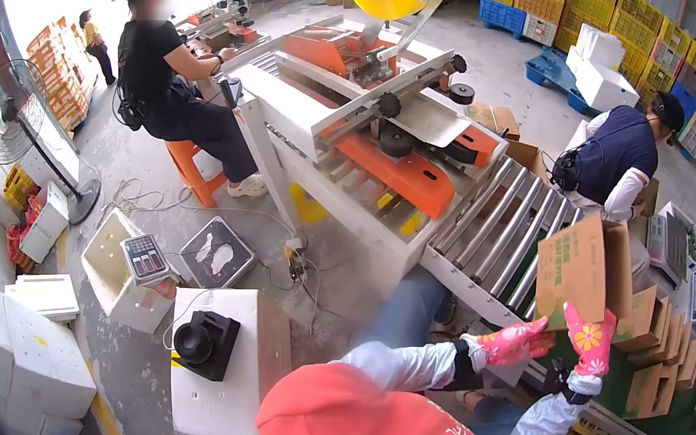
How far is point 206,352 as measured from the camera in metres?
0.589

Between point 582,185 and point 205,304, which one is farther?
point 582,185

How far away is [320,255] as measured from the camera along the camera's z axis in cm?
123.8

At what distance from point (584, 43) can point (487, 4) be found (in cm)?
120.9

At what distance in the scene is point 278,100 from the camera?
61.2 cm

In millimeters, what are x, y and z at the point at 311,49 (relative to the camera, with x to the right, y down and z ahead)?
(-112, -480, 698)

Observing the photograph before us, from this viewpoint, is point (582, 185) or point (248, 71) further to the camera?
point (582, 185)

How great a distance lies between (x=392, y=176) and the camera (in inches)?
25.73

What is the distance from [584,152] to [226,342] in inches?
58.18

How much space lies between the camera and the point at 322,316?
1.079m

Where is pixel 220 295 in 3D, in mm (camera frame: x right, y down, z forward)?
(-392, 244, 774)

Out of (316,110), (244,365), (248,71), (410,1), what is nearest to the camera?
(410,1)

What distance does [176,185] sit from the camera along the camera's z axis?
1461 mm

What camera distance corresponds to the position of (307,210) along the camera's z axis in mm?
1145

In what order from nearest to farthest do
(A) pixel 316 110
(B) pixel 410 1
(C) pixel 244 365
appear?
(B) pixel 410 1
(A) pixel 316 110
(C) pixel 244 365

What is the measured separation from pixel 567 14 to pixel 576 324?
3.191 meters

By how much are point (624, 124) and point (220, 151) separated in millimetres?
1760

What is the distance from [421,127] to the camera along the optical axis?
2.040 ft

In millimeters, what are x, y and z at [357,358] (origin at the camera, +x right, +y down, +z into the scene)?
(10, 190, 342)

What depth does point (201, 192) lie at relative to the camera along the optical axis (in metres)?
1.278

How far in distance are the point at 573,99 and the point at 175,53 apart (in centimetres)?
257.6

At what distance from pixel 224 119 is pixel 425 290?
955 mm
